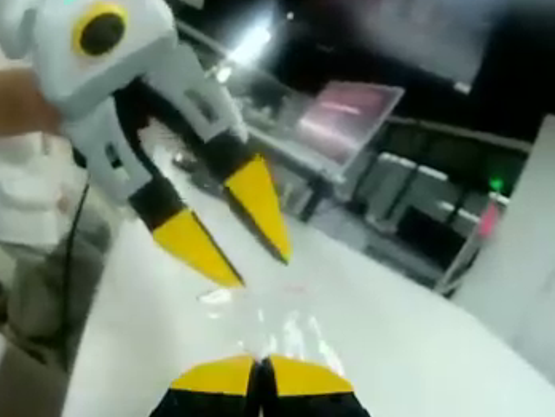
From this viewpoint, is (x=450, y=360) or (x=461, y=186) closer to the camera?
(x=450, y=360)

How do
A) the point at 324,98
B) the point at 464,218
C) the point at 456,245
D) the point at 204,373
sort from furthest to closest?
1. the point at 464,218
2. the point at 456,245
3. the point at 324,98
4. the point at 204,373

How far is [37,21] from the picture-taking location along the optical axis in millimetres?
111

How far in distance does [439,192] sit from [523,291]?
1.730m

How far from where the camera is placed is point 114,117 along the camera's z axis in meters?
0.158

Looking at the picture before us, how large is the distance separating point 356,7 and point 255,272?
2.565 ft

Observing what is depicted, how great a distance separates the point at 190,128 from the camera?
168 millimetres

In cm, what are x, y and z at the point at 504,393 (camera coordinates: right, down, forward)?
(36.2, 28.9, 38.1)

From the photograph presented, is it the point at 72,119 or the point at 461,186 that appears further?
the point at 461,186

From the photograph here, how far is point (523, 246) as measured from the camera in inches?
85.57

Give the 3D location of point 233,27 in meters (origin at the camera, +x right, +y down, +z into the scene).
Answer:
(-0.585, -2.568, 4.308)

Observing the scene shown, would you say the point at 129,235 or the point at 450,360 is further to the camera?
the point at 450,360

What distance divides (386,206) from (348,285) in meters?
3.761

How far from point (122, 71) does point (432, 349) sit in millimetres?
490

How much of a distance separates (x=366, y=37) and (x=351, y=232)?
5.825 feet

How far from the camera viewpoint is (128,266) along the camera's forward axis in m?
0.220

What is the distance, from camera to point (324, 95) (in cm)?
95.9

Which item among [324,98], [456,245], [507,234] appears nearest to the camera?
[324,98]

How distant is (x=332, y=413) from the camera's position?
0.075 m

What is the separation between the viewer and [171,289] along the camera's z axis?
8.92 inches

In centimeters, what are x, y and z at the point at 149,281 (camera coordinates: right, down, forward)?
(-8.8, 5.2, 21.9)

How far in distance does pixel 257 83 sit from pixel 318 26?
12.983 feet

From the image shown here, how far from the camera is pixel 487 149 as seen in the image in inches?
126.01
